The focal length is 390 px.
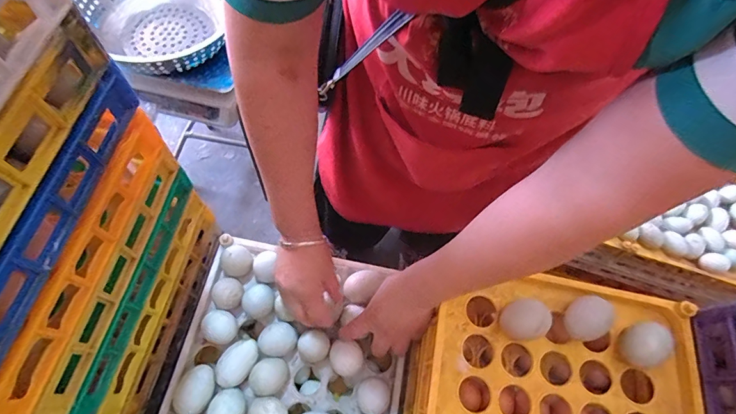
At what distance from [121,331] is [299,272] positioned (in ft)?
0.676

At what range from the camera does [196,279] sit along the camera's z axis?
1.990 feet

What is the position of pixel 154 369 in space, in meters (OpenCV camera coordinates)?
(-0.292, 0.222, 0.526)

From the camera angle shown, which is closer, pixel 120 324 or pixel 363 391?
pixel 120 324

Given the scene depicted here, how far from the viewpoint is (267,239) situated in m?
1.079

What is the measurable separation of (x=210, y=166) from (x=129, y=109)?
0.884 metres

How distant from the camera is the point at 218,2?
2.570 ft

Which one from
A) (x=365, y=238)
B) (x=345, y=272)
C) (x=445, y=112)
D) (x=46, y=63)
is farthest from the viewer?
(x=365, y=238)

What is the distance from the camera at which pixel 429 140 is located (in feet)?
1.572

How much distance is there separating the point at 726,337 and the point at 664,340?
6.1 centimetres

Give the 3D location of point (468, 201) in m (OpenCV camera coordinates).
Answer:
(0.164, -0.008, 0.648)

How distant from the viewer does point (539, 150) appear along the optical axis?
47.7 cm

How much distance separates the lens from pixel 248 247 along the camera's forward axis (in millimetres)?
567

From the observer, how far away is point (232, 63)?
0.353m

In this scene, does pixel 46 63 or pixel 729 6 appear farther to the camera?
pixel 46 63

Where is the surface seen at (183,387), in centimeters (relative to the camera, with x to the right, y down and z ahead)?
(-22.9, 22.4, 47.9)

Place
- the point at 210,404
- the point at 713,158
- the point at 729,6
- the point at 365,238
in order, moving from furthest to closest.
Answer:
the point at 365,238 → the point at 210,404 → the point at 713,158 → the point at 729,6

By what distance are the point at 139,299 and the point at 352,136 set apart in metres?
0.351

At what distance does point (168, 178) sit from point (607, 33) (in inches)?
17.62

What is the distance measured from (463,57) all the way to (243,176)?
0.990 meters

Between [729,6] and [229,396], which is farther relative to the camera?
[229,396]

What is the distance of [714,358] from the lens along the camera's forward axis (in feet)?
1.427

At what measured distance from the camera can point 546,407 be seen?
0.475m
